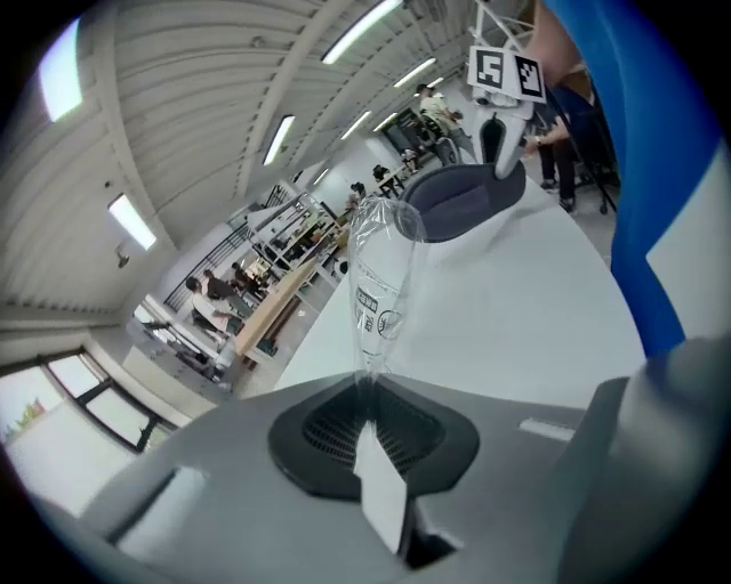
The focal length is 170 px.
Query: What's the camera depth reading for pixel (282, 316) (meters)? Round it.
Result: Close to 3.4 m.
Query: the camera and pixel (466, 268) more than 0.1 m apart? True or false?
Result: true
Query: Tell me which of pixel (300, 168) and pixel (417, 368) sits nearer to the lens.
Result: Pixel (417, 368) sits closer.
